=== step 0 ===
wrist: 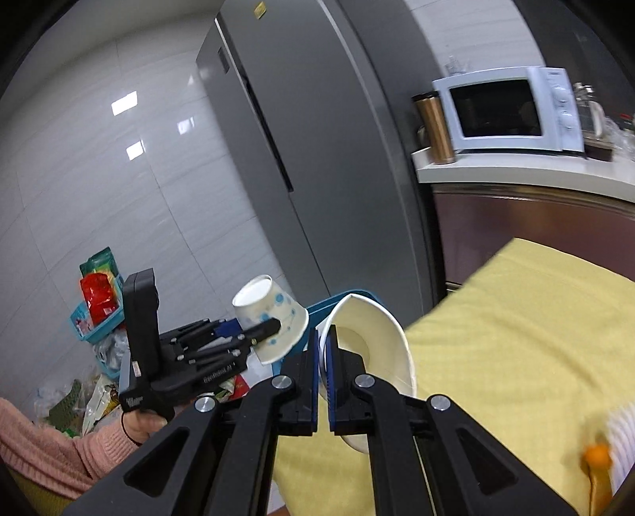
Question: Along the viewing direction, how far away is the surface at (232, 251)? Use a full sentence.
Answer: The range from the camera to the surface at (232, 251) is 123.3 cm.

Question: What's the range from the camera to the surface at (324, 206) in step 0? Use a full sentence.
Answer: The camera is separated from the surface at (324, 206) in step 0 by 79.9 cm.

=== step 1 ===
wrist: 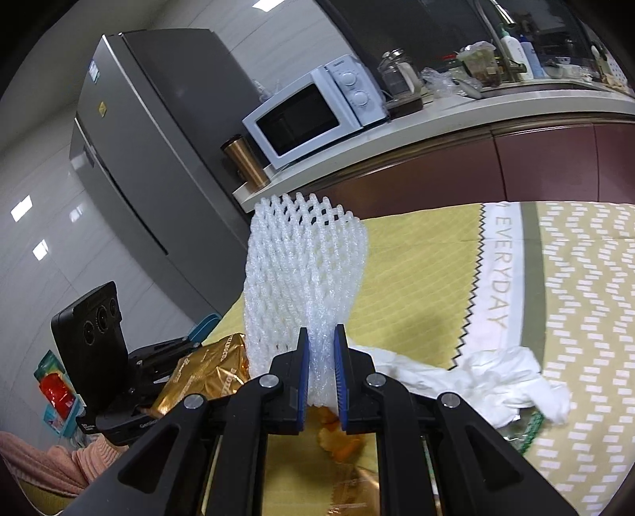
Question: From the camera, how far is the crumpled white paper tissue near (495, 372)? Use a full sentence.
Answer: The crumpled white paper tissue near (495, 372) has a depth from the camera of 12.6 cm.

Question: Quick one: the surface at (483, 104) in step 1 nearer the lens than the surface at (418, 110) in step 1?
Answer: yep

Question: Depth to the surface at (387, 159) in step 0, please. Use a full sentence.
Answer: The surface at (387, 159) in step 0 is at a depth of 52.2 cm.

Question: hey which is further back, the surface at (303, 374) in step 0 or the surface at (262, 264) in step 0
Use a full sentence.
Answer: For the surface at (303, 374) in step 0 versus the surface at (262, 264) in step 0, the deeper object is the surface at (262, 264) in step 0.

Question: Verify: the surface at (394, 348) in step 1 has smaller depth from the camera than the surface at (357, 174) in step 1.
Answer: yep

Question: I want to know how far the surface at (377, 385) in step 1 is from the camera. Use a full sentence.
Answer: The image puts the surface at (377, 385) in step 1 at a depth of 7.4 cm.

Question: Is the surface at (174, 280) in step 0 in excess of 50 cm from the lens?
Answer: yep

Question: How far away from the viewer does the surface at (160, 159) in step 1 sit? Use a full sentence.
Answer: The surface at (160, 159) in step 1 has a depth from the camera of 59.3 cm.

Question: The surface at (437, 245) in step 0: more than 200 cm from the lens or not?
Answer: nope

